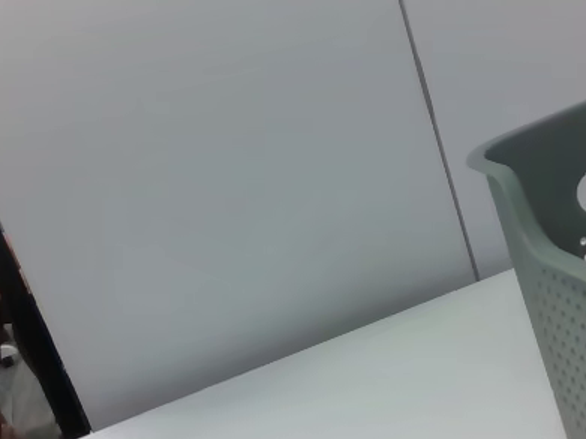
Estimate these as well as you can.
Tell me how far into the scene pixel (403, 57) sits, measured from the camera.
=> 79.7 cm
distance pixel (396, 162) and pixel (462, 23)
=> 13.0 cm
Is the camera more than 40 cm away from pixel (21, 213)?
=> yes
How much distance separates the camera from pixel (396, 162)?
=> 81.9 cm
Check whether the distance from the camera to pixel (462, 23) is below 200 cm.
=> yes
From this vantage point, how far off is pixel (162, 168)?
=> 79.4 cm
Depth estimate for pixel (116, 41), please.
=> 76.3 cm
